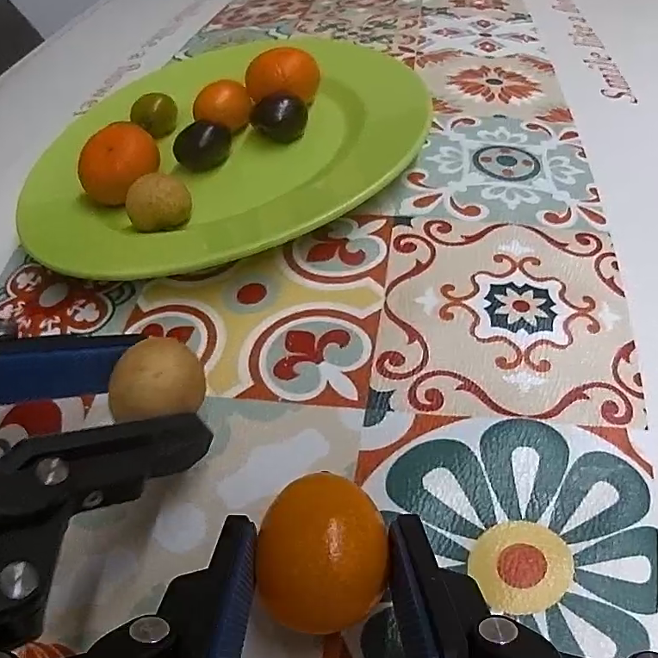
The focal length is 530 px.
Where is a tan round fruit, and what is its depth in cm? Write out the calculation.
Location: (158, 379)
Edge pixels: (108, 383), (204, 369)
Span in pixels = √((204 − 108)² + (383 − 369)²) = 97 px
True span ≈ 2.6 cm
Depth = focal length × true span ÷ span in pixels = 530 × 2.6 ÷ 97 = 14.2 cm
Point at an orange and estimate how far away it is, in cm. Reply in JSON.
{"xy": [321, 542], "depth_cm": 10.9}
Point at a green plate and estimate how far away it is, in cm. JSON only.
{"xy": [369, 114], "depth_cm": 23.8}
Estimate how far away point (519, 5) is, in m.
0.355
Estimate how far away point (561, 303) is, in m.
0.177
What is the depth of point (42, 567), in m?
0.084
